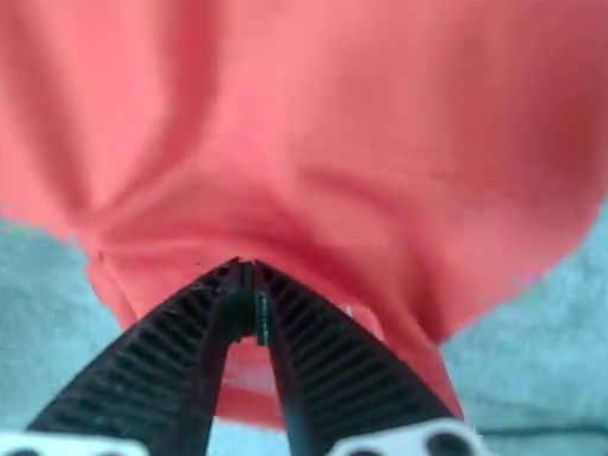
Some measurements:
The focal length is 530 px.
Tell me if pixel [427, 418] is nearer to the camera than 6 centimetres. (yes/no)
no
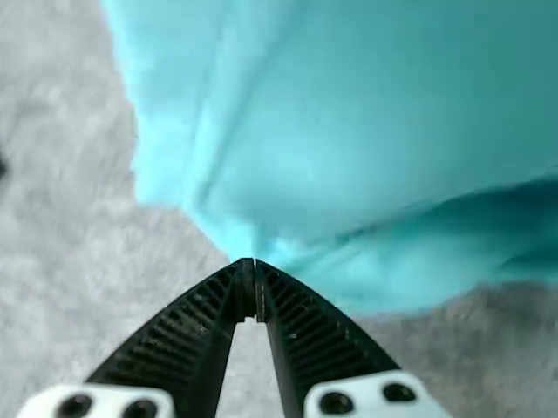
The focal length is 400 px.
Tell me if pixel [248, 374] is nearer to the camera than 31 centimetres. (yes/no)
yes
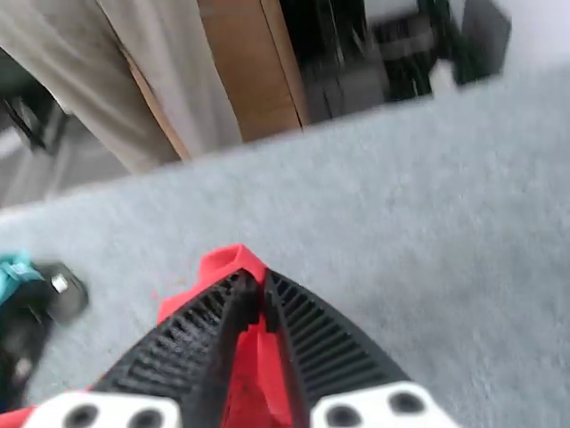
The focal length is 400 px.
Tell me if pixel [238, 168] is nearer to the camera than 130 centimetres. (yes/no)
yes
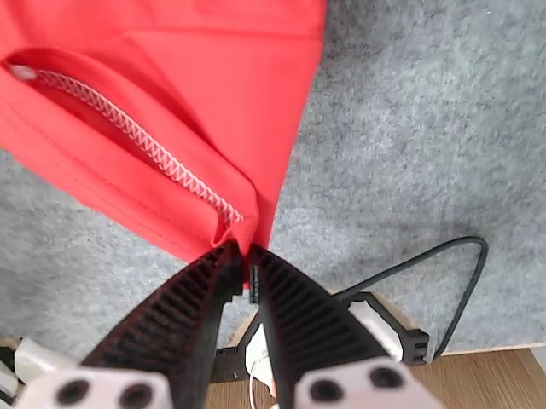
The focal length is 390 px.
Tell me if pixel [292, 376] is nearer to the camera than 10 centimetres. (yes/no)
yes
